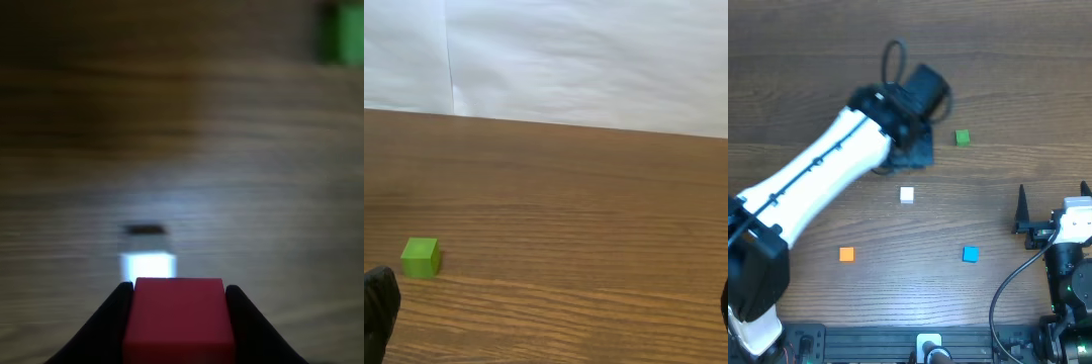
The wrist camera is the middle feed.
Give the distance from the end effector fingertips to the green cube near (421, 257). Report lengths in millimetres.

238

